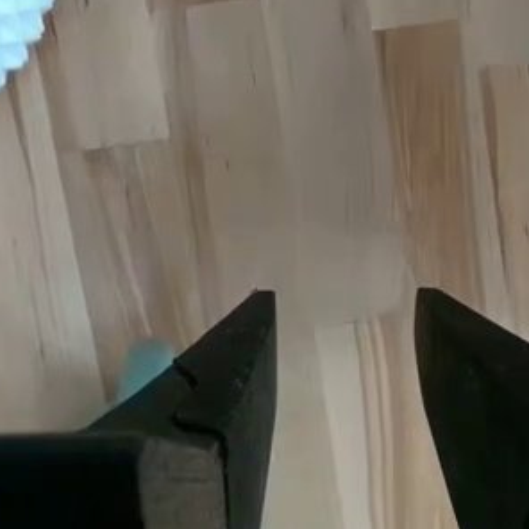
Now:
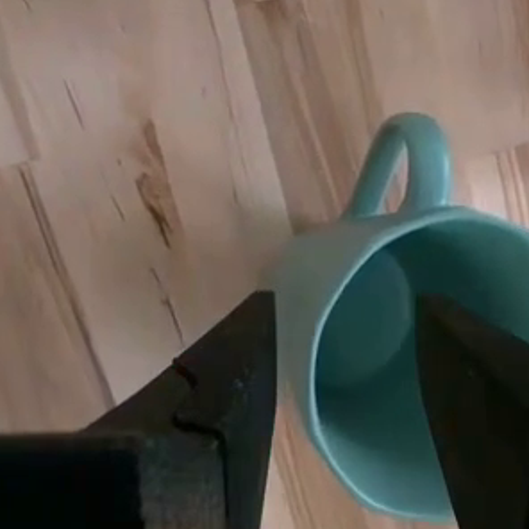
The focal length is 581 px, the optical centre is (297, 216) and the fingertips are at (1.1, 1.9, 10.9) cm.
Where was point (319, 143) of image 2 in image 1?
[141, 301]
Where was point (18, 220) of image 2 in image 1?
out of view
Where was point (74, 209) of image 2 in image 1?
out of view
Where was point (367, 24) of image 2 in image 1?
[209, 176]
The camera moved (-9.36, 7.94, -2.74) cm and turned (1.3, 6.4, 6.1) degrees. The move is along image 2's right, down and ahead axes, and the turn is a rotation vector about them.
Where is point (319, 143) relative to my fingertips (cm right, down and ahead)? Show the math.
In image 1: (141, 301)
Lens distortion: small
Corrected for the turn = (141, 301) rotated by (-1.3, -6.4, -6.1) degrees = (80, 338)
Disparity in x = 80 - 319 = -239 px
Pixels from centre = 80 - 297 = -217 px
Depth = (focal length * move right - pixels from centre * move ahead) / disparity = (581 * (-9.36) - (-217) * (-2.74)) / (-239) = (-5438.16 - 594.58) / (-239) = -6032.74 / (-239) = 25.2 cm
Right of the camera = (x - centre x) * depth / focal length = (319 - 297) * 25.2 / 581 = 1.0 cm
Down from the camera = (y - centre y) * depth / focal length = (143 - 216) * 25.2 / 581 = -3.2 cm
From the fingertips = (right, down, depth) - fingertips = (1.0, -3.2, 25.2) - (1.1, 1.9, 10.9) = (-0.1, -5.1, 14.3) cm
Would the fingertips close on that exact spot? no
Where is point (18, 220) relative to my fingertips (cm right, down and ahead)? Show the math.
In image 1: out of view, so can't triangulate
Estimated depth: about 21.8 cm
Right of the camera = (x - centre x) * depth / focal length = (18 - 297) * 21.8 / 581 = -10.5 cm
Down from the camera = (y - centre y) * depth / focal length = (220 - 216) * 21.8 / 581 = 0.2 cm
From the fingertips = (right, down, depth) - fingertips = (-10.5, 0.2, 21.8) - (1.1, 1.9, 10.9) = (-11.6, -1.7, 10.9) cm
Would the fingertips close on that exact spot? no
